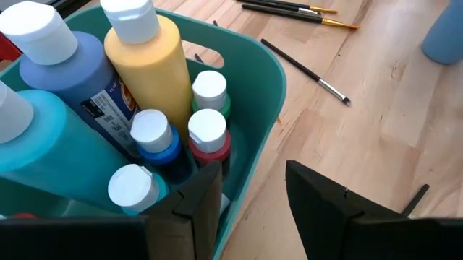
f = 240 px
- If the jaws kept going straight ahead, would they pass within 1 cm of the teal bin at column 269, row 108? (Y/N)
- N.
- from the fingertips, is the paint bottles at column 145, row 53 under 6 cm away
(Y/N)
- N.
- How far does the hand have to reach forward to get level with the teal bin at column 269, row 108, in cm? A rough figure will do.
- I'd say 9 cm.
